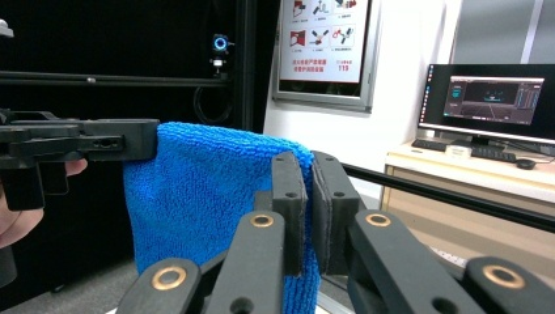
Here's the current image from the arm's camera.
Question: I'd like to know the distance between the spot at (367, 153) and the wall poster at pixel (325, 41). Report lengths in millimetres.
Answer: 617

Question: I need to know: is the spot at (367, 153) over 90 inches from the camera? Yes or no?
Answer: No

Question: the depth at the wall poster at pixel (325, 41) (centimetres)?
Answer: 146.3

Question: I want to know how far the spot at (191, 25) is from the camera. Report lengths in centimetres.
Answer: 136.8

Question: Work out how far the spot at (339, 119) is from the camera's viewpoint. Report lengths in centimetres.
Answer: 149.9

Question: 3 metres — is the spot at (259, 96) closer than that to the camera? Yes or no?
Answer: Yes

